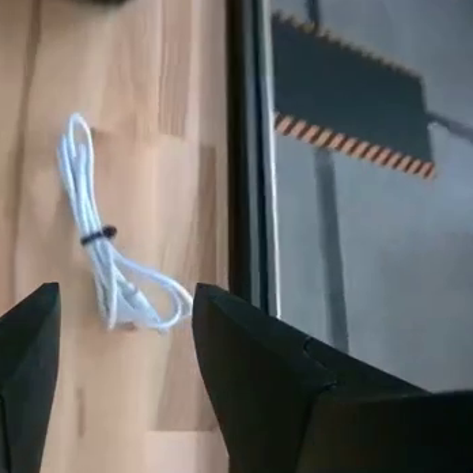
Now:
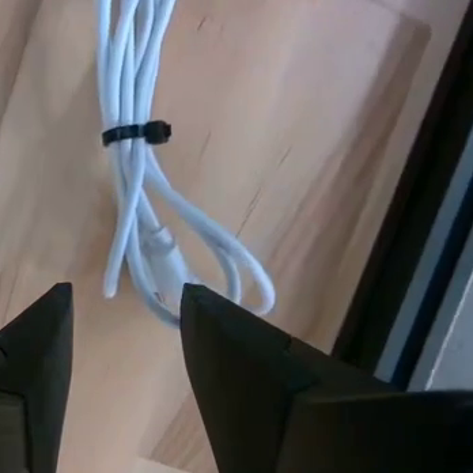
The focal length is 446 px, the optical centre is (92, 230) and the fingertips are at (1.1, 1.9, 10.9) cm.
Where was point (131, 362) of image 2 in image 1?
[128, 369]
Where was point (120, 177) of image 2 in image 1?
[98, 261]
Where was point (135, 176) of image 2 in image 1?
[108, 257]
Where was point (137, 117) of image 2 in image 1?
[97, 225]
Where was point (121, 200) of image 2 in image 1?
[103, 273]
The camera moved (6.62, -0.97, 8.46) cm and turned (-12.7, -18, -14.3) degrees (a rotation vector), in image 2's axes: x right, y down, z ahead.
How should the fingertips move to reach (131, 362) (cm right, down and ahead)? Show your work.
Same point in image 1: (128, 369)
Lens distortion: small
Without the rotation = (128, 369) rotated by (12.7, 18, 14.3) degrees = (246, 294)
Disparity in x = 246 - 131 = 115 px
Pixels from centre = 246 - 92 = 154 px
Depth = (focal length * move right - pixels from centre * move ahead) / disparity = (446 * 6.62 - 154 * 8.46) / 115 = (2952.52 - 1302.84) / 115 = 1649.68 / 115 = 14.3 cm
Right of the camera = (x - centre x) * depth / focal length = (131 - 92) * 14.3 / 446 = 1.3 cm
Down from the camera = (y - centre y) * depth / focal length = (362 - 230) * 14.3 / 446 = 4.2 cm
From the fingertips = (right, down, depth) - fingertips = (1.3, 4.2, 14.3) - (1.1, 1.9, 10.9) = (0.2, 2.3, 3.4) cm
Would closing now pinch that exact spot? no
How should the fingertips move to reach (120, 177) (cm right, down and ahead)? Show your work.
Same point in image 1: (98, 261)
Lens distortion: small
Without the rotation = (98, 261) rotated by (12.7, 18, 14.3) degrees = (248, 180)
Disparity in x = 248 - 120 = 128 px
Pixels from centre = 248 - 92 = 156 px
Depth = (focal length * move right - pixels from centre * move ahead) / disparity = (446 * 6.62 - 156 * 8.46) / 128 = (2952.52 - 1319.76) / 128 = 1632.76 / 128 = 12.8 cm
Right of the camera = (x - centre x) * depth / focal length = (120 - 92) * 12.8 / 446 = 0.8 cm
Down from the camera = (y - centre y) * depth / focal length = (177 - 230) * 12.8 / 446 = -1.5 cm
From the fingertips = (right, down, depth) - fingertips = (0.8, -1.5, 12.8) - (1.1, 1.9, 10.9) = (-0.3, -3.4, 1.9) cm
Would closing now pinch that exact spot? no
